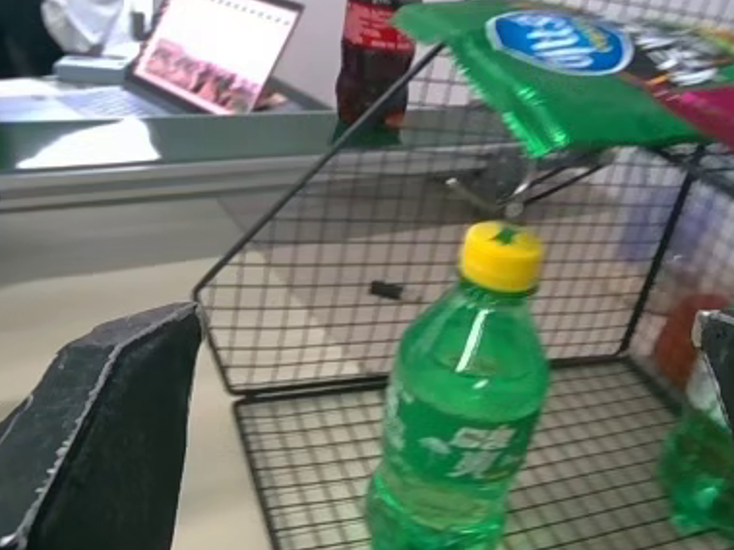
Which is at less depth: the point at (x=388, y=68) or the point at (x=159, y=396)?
The point at (x=159, y=396)
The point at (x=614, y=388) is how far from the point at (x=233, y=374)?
23.2 centimeters
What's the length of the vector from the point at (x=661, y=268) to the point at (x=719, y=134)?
33.1 centimeters
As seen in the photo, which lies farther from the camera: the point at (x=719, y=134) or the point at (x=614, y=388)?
The point at (x=614, y=388)
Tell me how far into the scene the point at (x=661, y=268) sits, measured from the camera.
51.0 centimeters
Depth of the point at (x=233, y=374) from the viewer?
43.5 centimeters
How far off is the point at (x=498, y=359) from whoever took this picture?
27.2 centimeters
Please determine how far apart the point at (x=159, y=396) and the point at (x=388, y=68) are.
58.9 centimeters
